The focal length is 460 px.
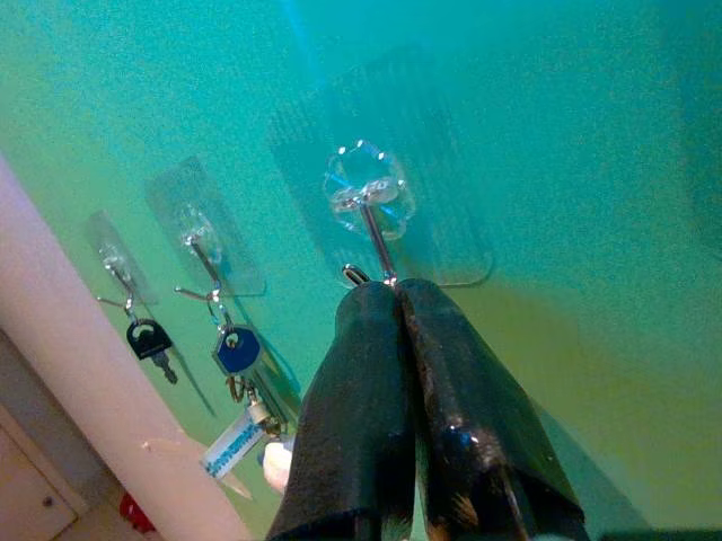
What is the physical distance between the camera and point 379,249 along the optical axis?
11.8 cm

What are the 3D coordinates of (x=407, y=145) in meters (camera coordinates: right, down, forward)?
(0.010, -0.026, 0.100)

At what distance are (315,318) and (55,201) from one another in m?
0.211

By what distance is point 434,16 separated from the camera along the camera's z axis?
3.26 inches

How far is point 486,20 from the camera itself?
0.255ft

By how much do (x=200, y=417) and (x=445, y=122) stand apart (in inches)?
11.26

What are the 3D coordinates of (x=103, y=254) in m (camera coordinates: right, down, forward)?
(-0.151, -0.007, 0.265)

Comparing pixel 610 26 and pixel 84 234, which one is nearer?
pixel 610 26

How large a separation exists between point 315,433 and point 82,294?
35.1 centimetres

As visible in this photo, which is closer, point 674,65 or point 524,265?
point 674,65

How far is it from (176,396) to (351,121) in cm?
28.2

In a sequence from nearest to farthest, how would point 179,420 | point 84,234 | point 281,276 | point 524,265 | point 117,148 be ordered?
point 524,265
point 281,276
point 117,148
point 84,234
point 179,420

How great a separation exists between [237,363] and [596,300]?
0.141m

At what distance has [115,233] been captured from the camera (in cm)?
23.6

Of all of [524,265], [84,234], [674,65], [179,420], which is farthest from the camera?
[179,420]

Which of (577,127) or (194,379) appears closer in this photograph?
(577,127)

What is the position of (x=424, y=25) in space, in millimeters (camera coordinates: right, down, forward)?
(12, -45, 85)

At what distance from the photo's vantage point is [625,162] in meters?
0.075

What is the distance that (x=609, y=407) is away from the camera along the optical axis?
101 millimetres

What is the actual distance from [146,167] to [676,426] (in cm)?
18.7

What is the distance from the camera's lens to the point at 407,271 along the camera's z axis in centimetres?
11.8

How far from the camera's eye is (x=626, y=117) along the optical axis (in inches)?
2.84

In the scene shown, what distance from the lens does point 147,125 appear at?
16.3cm
